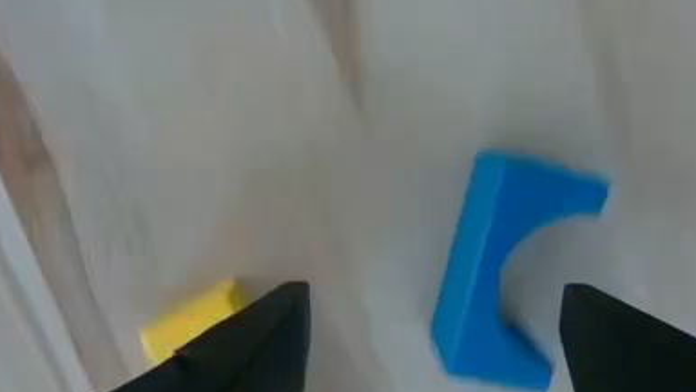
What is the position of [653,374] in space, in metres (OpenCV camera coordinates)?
(0.040, 0.023, 0.073)

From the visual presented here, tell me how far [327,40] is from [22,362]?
0.440 feet

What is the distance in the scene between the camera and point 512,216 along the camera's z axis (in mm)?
153

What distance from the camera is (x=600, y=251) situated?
0.183 meters

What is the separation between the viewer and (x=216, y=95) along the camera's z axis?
0.174m

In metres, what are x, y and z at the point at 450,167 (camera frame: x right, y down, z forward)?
(0.032, -0.009, 0.178)

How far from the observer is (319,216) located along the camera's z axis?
180 mm

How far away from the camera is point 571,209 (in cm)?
15.3

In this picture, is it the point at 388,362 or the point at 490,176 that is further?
the point at 388,362

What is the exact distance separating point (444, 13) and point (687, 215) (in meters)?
0.102

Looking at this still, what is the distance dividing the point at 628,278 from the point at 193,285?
0.454 ft

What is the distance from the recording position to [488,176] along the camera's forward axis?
0.534ft

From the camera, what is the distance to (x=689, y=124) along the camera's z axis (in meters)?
0.177

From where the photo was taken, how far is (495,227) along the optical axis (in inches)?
6.02

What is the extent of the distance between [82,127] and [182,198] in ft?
0.111

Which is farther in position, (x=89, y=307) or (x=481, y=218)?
(x=89, y=307)
